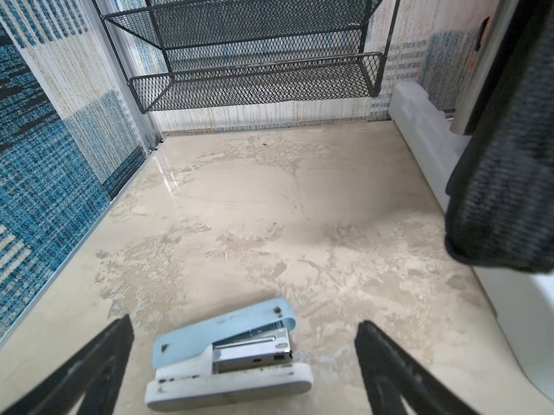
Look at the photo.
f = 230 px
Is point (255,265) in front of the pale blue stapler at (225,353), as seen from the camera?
No

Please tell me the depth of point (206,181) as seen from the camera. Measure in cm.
34.0cm

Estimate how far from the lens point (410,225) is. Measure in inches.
10.2in

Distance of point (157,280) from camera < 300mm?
Yes

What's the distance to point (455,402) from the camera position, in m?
0.071m

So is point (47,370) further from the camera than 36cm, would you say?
No

